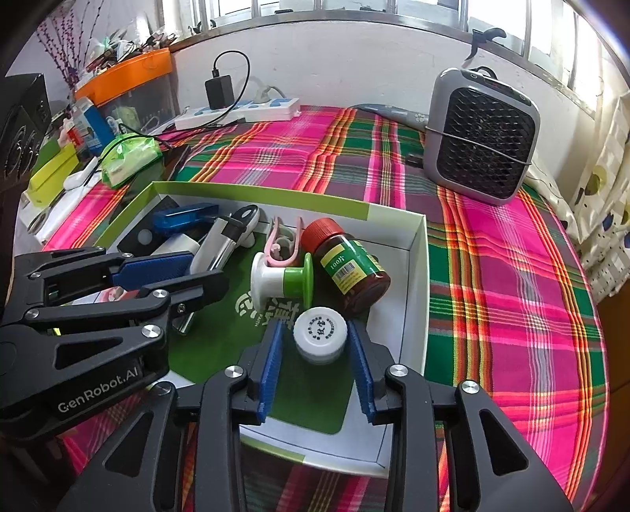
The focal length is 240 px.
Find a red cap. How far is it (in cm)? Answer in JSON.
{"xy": [322, 228], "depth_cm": 14.0}
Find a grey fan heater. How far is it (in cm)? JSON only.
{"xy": [482, 127], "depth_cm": 15.0}
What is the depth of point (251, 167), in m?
0.246
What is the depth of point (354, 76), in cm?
35.3
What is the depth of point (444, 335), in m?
0.127
